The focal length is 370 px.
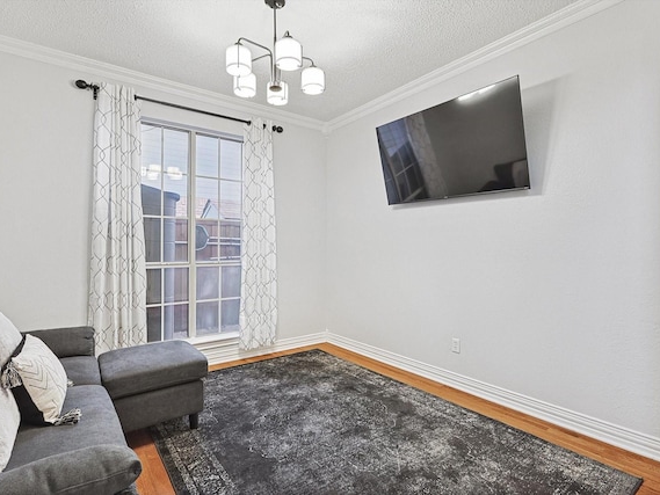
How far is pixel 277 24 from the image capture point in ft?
8.30

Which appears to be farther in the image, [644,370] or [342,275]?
[342,275]

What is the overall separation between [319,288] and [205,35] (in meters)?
2.95

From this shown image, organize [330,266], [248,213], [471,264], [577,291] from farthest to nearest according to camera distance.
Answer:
[330,266] > [248,213] > [471,264] > [577,291]

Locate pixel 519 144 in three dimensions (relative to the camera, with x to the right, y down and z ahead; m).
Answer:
(1.32, -0.73, 2.62)

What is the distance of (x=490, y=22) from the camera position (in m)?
2.57

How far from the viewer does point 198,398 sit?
237 cm

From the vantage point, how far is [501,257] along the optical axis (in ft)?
9.45

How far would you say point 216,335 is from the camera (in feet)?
12.7

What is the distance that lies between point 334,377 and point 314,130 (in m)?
2.91

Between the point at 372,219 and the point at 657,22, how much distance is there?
253cm

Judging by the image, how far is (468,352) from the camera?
3.10 metres

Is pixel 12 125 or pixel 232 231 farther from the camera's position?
pixel 232 231

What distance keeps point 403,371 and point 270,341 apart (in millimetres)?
1457

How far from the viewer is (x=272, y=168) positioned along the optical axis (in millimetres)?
4075

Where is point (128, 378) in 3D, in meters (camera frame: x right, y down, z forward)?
(-1.18, 0.77, 2.10)

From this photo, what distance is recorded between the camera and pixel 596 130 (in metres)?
2.38

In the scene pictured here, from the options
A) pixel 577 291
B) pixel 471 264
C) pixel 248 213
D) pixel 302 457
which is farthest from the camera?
pixel 248 213

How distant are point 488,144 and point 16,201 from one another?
3.63m

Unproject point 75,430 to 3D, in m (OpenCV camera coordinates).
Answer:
(-1.03, 0.74, 1.45)

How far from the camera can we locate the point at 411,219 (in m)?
3.60

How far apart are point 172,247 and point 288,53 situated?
7.73ft
